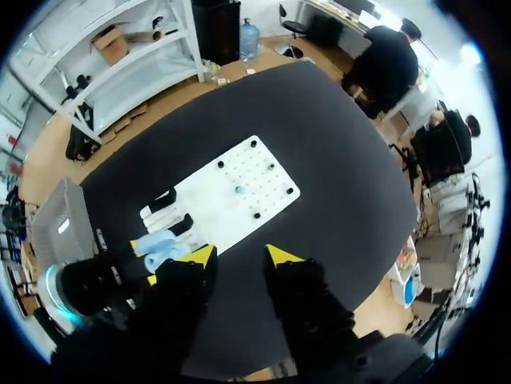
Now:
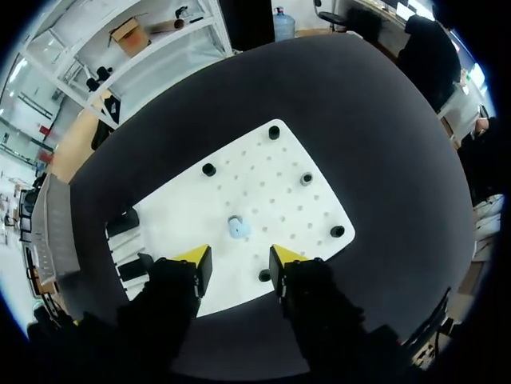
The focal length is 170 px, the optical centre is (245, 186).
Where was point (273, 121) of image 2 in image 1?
[252, 136]
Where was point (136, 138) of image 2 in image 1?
[159, 146]
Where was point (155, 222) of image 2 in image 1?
[187, 198]
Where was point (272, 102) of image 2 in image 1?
[250, 124]
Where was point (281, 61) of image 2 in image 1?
[254, 93]
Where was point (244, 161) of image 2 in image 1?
[239, 159]
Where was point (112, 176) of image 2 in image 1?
[141, 174]
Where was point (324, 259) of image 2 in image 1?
[285, 205]
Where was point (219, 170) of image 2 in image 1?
[226, 165]
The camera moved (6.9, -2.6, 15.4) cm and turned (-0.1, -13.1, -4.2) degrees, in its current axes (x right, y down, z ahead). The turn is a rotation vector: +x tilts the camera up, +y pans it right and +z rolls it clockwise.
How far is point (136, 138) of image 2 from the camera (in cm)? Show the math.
Match in image 1: (159, 146)
Lens distortion: too large to triangulate
Depth by eye ≈ 22.6 cm
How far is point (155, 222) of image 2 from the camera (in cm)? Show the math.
Match in image 1: (187, 198)
Lens distortion: too large to triangulate
Depth by eye ≈ 17.8 cm
